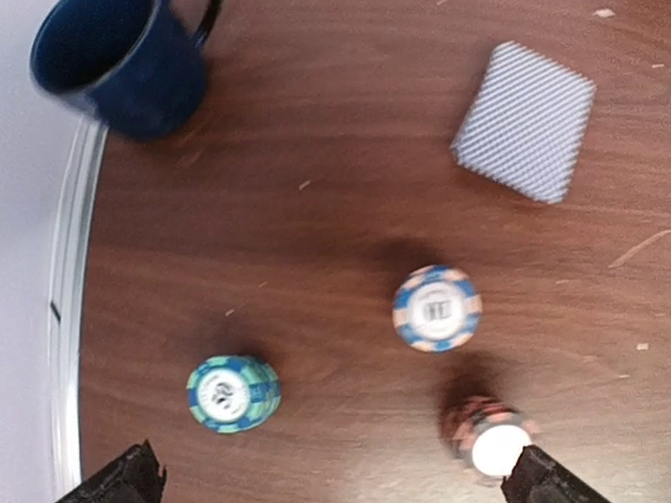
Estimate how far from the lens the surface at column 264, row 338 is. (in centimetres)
23.8 centimeters.
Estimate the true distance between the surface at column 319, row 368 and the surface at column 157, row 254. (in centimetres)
12.4 centimeters.
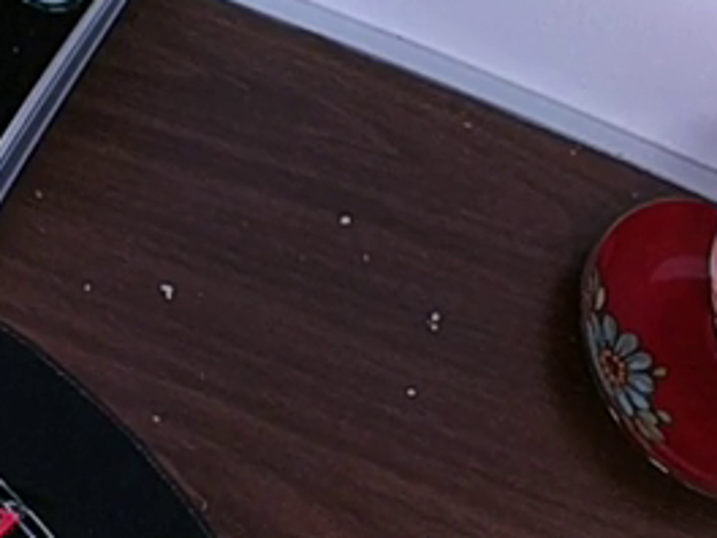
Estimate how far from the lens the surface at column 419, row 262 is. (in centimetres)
40.4 centimeters.
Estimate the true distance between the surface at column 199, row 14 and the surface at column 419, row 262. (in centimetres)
16.5 centimeters.
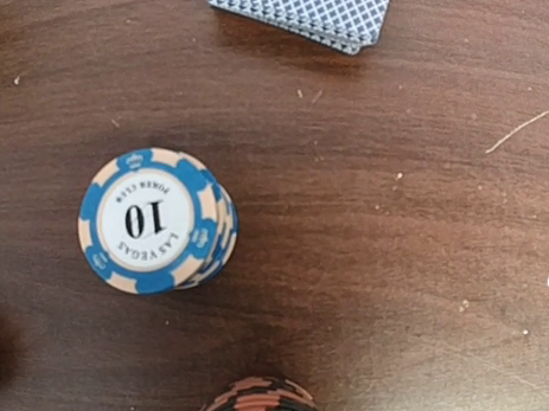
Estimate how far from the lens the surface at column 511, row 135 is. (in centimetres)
13.5 centimeters.
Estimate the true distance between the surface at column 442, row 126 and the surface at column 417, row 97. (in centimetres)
1.4 centimeters.
